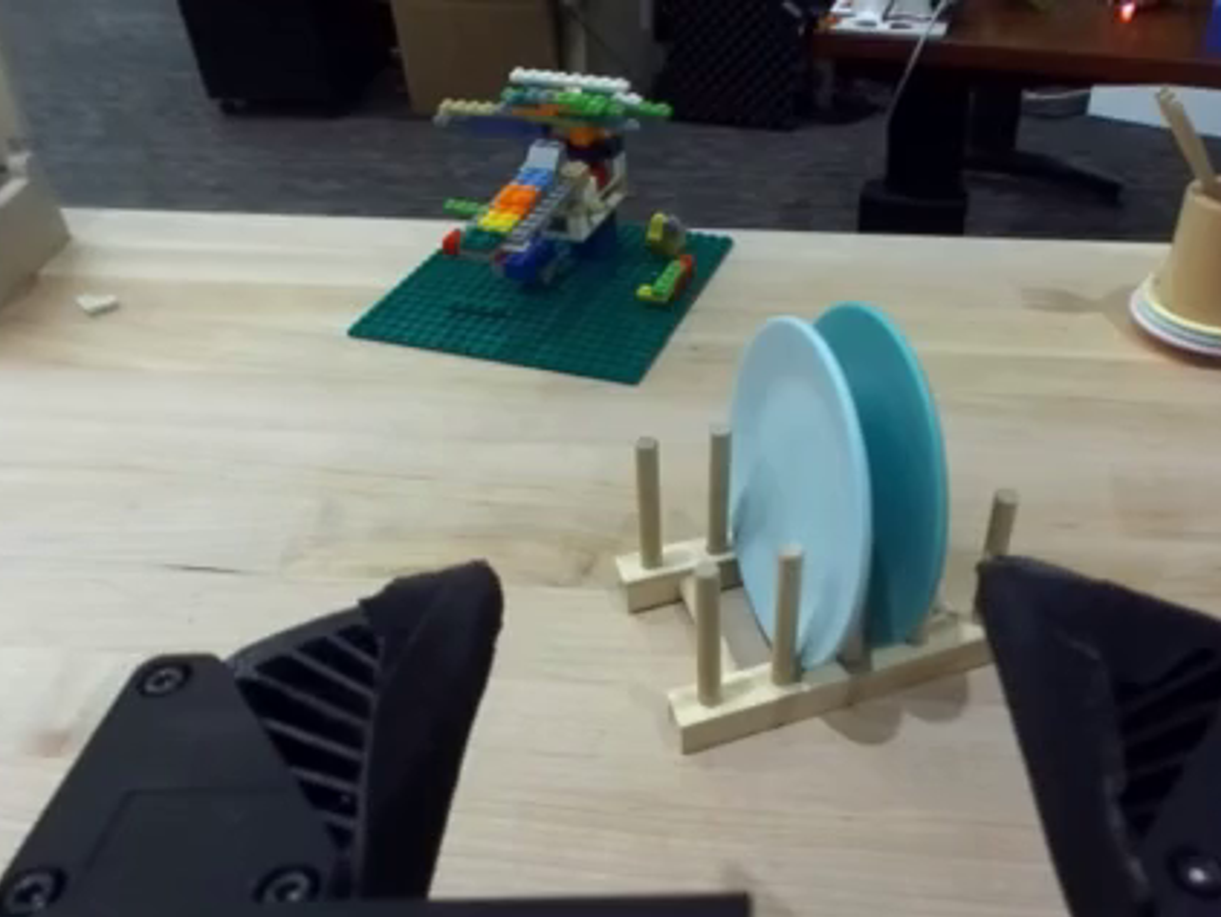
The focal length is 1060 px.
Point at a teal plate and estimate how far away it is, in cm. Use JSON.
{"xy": [883, 374], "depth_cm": 32.0}
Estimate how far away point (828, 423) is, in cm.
31.3
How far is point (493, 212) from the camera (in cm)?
50.2
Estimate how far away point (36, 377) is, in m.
0.52
